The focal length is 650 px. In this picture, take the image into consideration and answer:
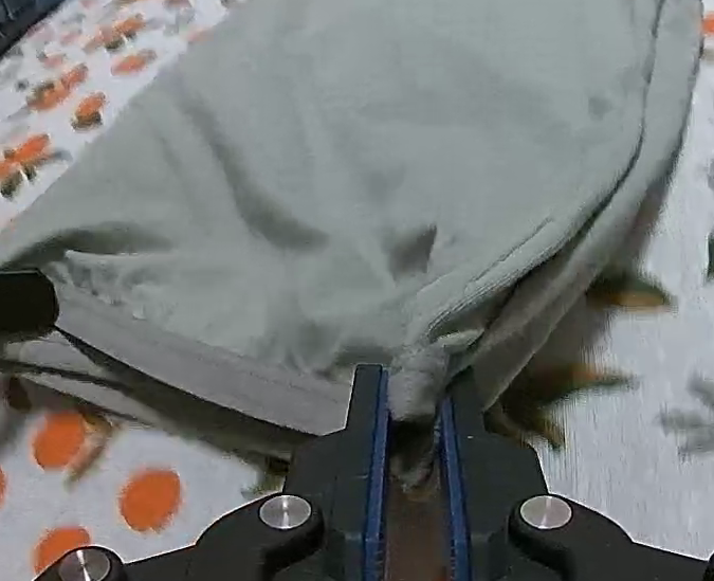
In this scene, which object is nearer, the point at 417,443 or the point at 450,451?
the point at 450,451

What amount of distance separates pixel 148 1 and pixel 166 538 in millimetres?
388

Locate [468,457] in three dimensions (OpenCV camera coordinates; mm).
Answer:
(16, 25, 94)

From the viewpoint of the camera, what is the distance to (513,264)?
142 mm

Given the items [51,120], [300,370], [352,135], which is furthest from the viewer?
[51,120]

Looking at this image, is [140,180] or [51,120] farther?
[51,120]

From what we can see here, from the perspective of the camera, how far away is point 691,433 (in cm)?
13.3

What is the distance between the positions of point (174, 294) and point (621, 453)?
127 millimetres

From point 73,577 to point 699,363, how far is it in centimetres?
13.9

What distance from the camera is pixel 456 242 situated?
6.47 inches

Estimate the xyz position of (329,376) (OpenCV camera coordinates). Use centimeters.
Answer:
(-0.7, 2.0, 15.5)

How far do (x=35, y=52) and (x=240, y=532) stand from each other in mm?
465

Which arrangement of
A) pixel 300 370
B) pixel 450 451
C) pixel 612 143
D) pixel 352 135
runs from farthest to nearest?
pixel 352 135 > pixel 612 143 > pixel 300 370 > pixel 450 451

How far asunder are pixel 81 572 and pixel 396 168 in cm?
15.3

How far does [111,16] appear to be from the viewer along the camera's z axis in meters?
0.426

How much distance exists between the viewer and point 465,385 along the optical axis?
0.376 ft

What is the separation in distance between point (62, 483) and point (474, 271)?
0.129 m

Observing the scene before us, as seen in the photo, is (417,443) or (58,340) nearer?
(417,443)

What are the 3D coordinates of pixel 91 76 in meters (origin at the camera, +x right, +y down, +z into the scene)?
(-0.160, -0.123, 0.355)

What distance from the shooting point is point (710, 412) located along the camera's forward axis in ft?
0.440

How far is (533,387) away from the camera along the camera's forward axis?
0.503 ft

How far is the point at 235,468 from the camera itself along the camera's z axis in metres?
0.162

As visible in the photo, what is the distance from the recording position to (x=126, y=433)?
0.178 metres
